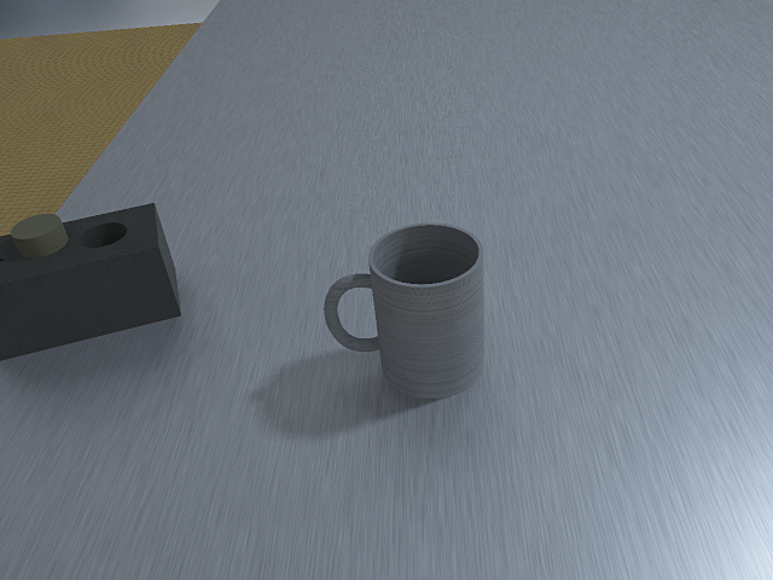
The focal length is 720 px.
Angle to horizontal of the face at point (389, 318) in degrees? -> 90°
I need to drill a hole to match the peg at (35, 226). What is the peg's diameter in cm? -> 4 cm
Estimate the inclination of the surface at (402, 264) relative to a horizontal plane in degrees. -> 90°
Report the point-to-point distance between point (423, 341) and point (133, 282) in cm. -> 26 cm
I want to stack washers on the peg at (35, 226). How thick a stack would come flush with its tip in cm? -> 2 cm
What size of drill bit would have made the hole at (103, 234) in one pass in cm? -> 4 cm
